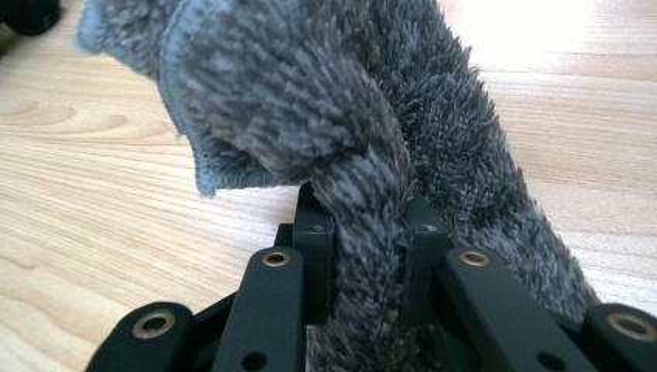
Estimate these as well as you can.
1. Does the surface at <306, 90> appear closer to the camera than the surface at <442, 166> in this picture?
yes
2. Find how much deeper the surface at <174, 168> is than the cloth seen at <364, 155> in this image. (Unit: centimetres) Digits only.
10.6
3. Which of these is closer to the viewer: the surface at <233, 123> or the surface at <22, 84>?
surface at <233, 123>
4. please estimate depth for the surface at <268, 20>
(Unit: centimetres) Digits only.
6.3
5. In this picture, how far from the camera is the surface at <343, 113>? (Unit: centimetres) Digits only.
7.2
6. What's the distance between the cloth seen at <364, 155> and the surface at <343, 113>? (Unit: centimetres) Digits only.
1.1
